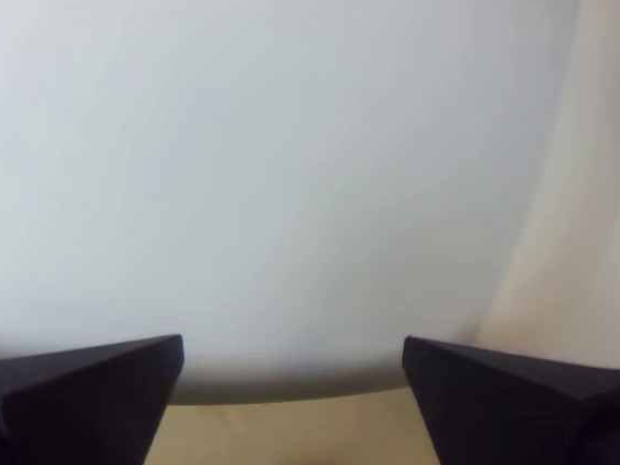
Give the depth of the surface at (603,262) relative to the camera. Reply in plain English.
From the look of it, the surface at (603,262) is 138.0 cm from the camera.
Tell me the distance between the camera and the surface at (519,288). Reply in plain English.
The surface at (519,288) is at a depth of 103.8 cm.
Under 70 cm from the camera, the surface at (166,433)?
yes
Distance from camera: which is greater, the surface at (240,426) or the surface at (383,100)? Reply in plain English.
Between the surface at (240,426) and the surface at (383,100), the more distant from the lens is the surface at (383,100).
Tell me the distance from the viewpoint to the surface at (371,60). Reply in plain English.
From where the picture was taken, the surface at (371,60) is about 60.0 cm away.
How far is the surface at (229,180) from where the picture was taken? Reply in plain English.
Measured from the camera, the surface at (229,180) is 56.4 cm away.
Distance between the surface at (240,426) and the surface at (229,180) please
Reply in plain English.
Between the surface at (240,426) and the surface at (229,180), the distance is 35.8 cm.
